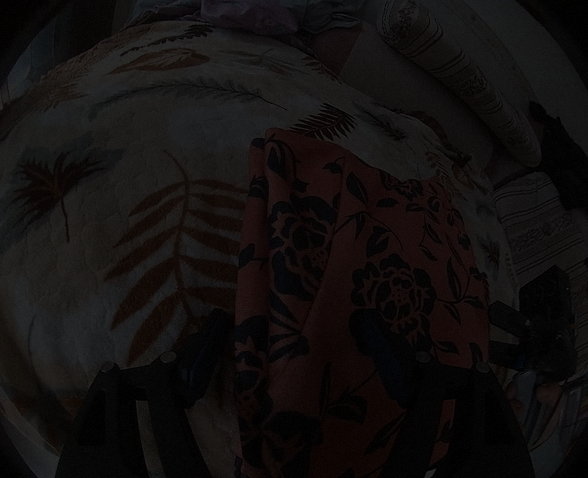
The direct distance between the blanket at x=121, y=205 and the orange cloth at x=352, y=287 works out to 15.2 centimetres.
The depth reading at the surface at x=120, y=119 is 14.3 centimetres.
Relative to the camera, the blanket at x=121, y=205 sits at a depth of 11.5 centimetres.
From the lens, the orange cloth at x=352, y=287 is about 11.5 centimetres away.
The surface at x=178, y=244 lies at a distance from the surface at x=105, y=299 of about 5.5 centimetres.
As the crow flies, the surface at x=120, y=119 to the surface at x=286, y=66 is 33.5 centimetres.
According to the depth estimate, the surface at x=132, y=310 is 9.4 centimetres from the camera.
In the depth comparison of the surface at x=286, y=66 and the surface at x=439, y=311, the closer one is the surface at x=439, y=311.
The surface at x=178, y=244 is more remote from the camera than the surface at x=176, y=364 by 5.3 centimetres.
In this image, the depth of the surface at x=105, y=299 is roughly 8.8 centimetres.
